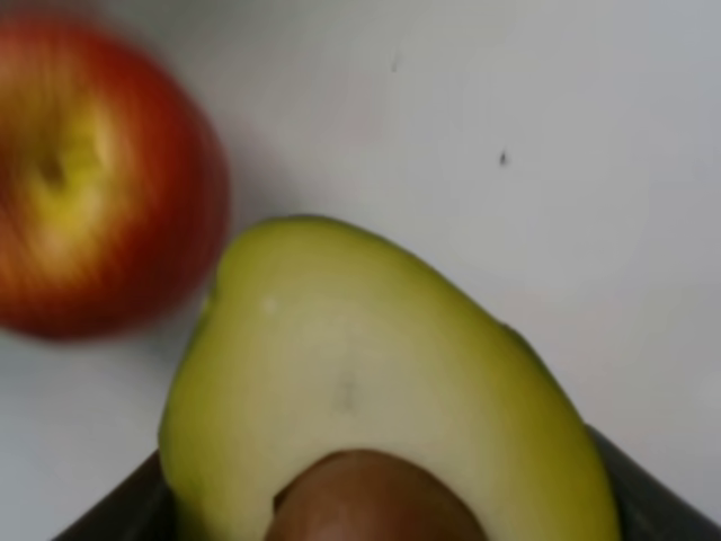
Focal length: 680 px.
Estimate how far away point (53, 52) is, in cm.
16.7
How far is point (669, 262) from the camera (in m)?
0.248
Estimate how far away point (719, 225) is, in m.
0.248
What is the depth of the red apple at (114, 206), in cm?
17.2
